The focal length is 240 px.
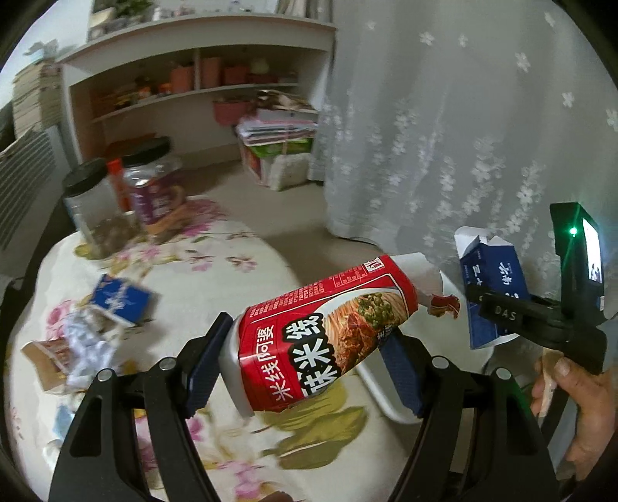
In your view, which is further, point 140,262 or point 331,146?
point 331,146

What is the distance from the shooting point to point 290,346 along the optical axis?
3.40 inches

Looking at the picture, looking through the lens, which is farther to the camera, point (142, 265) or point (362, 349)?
point (142, 265)

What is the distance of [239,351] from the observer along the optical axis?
8.8cm

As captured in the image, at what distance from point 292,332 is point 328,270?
0.60 meters

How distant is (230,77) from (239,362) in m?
1.12

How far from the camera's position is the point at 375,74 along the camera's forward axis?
0.42 m

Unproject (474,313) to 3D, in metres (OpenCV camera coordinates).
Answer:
(0.179, 0.061, 0.198)

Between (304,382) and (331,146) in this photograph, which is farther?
(331,146)

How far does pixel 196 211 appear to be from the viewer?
432 mm

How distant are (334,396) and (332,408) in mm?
14

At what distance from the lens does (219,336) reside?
3.57 inches

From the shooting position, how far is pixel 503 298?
130mm

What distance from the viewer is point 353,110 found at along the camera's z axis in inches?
20.04

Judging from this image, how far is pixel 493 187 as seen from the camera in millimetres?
330

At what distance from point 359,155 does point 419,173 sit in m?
0.17

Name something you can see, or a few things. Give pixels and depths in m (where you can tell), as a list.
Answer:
- brown wrapper [46, 356]
- red noodle carton [324, 331]: 0.089 m
- purple-labelled jar [153, 189]: 0.299 m
- small blue box [119, 299]: 0.246 m
- flowered tablecloth [185, 278]: 0.311 m

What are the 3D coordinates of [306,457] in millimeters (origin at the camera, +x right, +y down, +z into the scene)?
(2, 197, 169)
